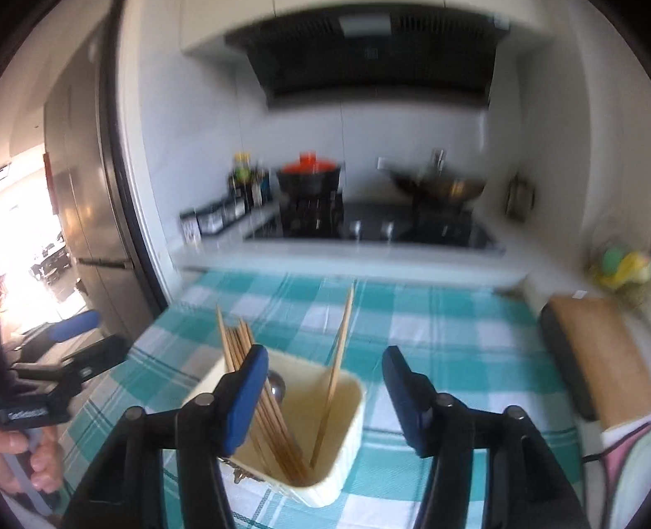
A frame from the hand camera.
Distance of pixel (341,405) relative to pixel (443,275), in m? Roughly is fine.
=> 0.42 m.
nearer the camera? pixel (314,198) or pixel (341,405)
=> Pixel (341,405).
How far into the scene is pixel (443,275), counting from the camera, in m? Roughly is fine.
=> 0.54 m.
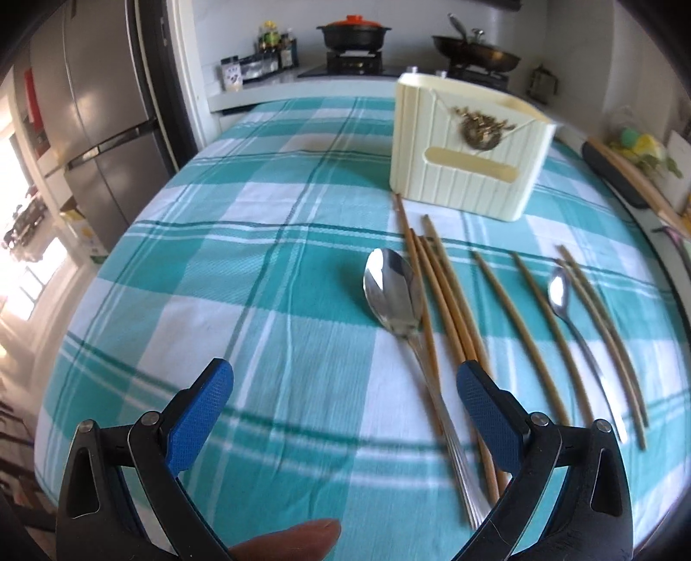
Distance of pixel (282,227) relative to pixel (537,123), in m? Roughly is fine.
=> 0.27 m.
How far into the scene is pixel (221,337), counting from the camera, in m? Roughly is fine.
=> 0.18 m.
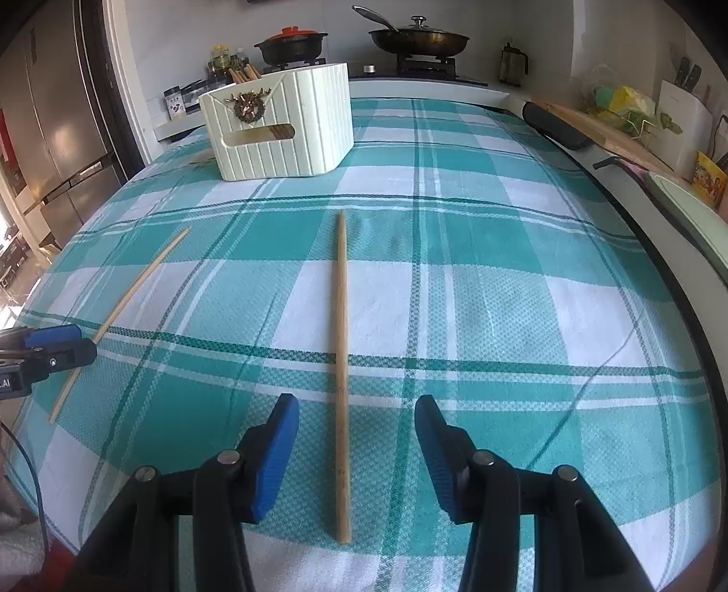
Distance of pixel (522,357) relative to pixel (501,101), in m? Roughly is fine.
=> 0.74 m.
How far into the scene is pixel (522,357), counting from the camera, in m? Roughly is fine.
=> 0.15 m.
